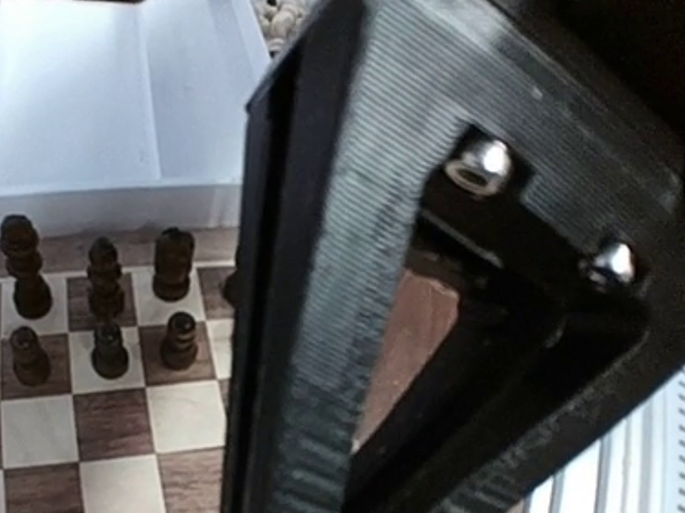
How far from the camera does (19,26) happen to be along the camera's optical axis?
40.2 cm

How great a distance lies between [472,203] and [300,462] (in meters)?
0.035

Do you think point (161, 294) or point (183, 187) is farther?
point (183, 187)

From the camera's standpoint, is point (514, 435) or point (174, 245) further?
point (174, 245)

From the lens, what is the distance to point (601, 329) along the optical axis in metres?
0.079

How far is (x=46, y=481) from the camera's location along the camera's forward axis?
0.201 metres

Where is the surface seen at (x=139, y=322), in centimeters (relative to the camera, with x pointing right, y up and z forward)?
(-8.8, -2.8, 25.6)

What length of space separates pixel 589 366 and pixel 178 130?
13.23 inches

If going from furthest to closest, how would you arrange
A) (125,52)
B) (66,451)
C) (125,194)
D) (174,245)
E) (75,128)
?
1. (125,52)
2. (75,128)
3. (125,194)
4. (174,245)
5. (66,451)

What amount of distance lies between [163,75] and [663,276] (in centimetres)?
39.0

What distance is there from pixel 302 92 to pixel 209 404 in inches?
7.78

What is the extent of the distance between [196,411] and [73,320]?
0.068 metres

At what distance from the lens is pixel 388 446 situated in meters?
0.089

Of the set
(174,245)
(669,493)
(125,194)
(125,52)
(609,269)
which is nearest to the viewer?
(609,269)

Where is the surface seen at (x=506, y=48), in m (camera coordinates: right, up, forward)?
(0.017, 0.022, 0.061)

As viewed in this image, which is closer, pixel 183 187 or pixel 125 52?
pixel 183 187

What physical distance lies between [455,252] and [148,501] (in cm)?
17.6

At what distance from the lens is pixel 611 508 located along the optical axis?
291 mm

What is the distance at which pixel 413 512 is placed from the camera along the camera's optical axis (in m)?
0.075

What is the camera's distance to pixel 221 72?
0.421m

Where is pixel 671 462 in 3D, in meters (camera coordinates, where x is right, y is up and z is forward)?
(0.199, -0.116, 0.319)

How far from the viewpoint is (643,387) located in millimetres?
76

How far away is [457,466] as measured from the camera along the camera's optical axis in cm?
7.7
